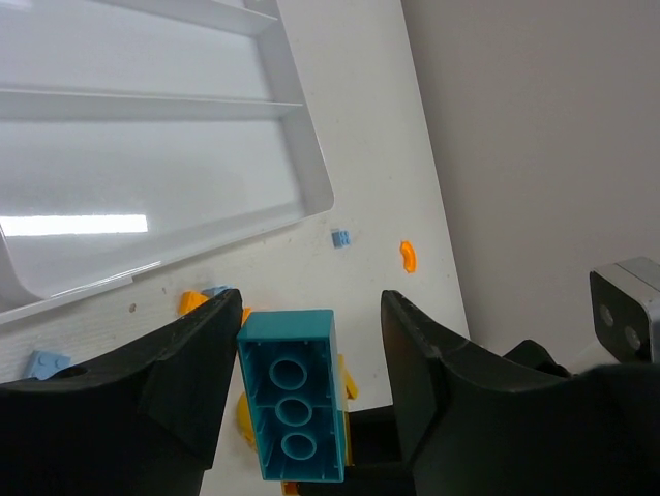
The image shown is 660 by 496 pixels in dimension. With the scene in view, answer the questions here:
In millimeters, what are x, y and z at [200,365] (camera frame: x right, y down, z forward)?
(-33, 30, 102)

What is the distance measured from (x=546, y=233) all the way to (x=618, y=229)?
9.6 cm

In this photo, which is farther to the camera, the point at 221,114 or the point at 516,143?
the point at 516,143

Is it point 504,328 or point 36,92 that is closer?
point 36,92

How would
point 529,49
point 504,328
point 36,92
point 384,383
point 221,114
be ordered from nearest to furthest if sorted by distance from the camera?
point 36,92
point 221,114
point 384,383
point 529,49
point 504,328

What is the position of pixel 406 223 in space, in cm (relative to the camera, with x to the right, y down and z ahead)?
(10.9, -3.5, 58.1)

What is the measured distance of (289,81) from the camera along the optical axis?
381mm

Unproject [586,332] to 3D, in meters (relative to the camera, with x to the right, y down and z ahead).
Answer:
(0.408, 0.135, 0.634)

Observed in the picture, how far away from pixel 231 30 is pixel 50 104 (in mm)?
195

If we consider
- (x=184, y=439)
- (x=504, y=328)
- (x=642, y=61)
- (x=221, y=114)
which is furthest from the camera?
(x=504, y=328)

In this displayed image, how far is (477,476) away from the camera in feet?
0.209

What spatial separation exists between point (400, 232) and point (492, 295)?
267mm

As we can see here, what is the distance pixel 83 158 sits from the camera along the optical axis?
0.245 m

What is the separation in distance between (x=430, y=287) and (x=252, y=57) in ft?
1.308

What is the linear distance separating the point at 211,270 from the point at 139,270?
0.083m

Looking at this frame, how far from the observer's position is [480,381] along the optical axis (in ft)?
0.213

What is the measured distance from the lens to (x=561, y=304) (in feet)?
2.139

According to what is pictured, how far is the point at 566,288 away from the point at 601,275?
547 mm

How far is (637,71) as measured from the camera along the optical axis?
56.4 centimetres

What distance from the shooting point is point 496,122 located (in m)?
0.683

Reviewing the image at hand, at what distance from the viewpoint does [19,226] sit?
0.213 metres

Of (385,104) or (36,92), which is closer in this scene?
(36,92)

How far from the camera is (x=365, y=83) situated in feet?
1.820
